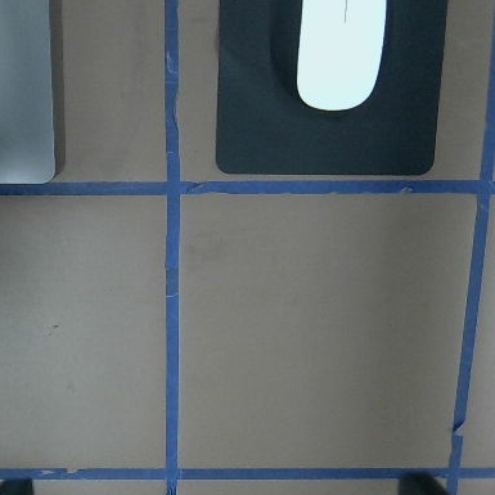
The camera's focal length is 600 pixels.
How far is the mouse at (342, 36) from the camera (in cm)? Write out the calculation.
Actual size ≈ 5.8 cm
Opposite edges: (300, 33), (383, 40)
Apparent size = √((383 − 300)² + (40 − 33)²) = 83 px
Distance = focal length × actual size / apparent size = 600 × 5.8 / 83 = 41.9 cm
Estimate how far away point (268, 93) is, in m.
0.442
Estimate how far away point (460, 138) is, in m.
0.450
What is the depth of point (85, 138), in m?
0.450
